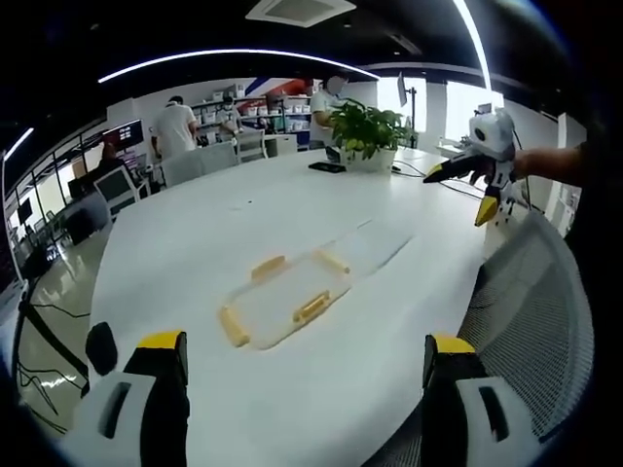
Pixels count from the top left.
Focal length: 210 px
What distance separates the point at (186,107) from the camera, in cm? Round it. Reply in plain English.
The distance from the camera to the point at (186,107) is 177 centimeters.
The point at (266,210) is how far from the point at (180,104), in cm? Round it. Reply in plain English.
The direct distance between the point at (180,104) and the point at (266,210) works out to 256 centimeters.
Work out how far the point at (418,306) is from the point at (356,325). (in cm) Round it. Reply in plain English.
The segment joining the point at (418,306) and the point at (356,325) has a length of 10 centimeters.
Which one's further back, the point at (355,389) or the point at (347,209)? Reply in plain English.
Between the point at (347,209) and the point at (355,389), the one that lies farther from the camera is the point at (347,209).
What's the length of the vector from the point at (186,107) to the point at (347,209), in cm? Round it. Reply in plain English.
From the point at (186,107) to the point at (347,209) it is 251 centimeters.
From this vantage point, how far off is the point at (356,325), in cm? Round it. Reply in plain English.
In camera coordinates, the point at (356,325) has a depth of 24 centimeters.
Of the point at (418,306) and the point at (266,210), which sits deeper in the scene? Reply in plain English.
In terms of distance to the camera, between the point at (418,306) and the point at (266,210) the larger belongs to the point at (266,210).
